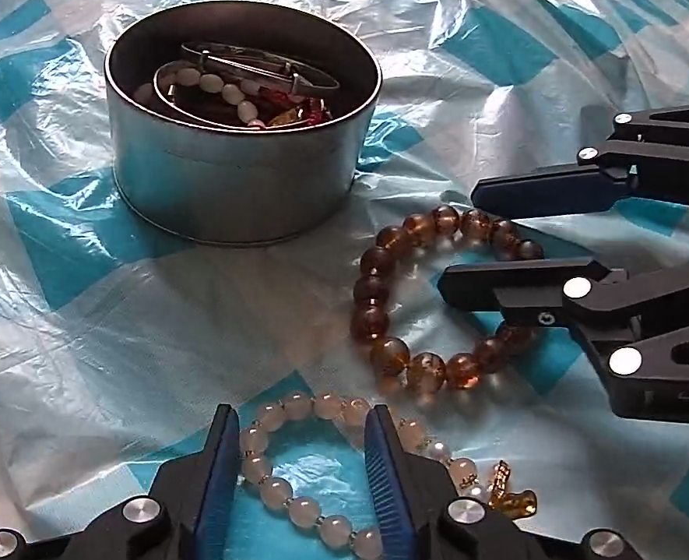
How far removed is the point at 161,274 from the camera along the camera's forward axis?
5.68 inches

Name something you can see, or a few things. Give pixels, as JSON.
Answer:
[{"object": "pale bracelet", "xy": [301, 513]}]

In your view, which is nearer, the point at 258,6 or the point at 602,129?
the point at 258,6

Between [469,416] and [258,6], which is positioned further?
[258,6]

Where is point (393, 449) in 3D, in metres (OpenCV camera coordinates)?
(0.011, 0.036, 0.098)

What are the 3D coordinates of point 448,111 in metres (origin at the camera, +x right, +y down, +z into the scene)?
(0.050, -0.079, 0.214)

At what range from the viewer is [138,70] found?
0.514ft

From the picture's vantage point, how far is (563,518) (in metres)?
0.112

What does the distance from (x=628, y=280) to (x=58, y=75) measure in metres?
0.245

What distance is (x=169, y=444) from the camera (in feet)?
0.377

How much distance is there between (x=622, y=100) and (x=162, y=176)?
0.279 m

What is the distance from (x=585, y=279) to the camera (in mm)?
117

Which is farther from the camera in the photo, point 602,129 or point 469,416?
point 602,129

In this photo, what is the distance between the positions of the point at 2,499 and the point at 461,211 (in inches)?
7.13

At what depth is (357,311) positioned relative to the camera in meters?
0.147

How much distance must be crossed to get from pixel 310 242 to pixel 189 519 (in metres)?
0.107

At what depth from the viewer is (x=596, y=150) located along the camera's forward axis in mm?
151

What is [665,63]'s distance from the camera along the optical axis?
0.279 metres
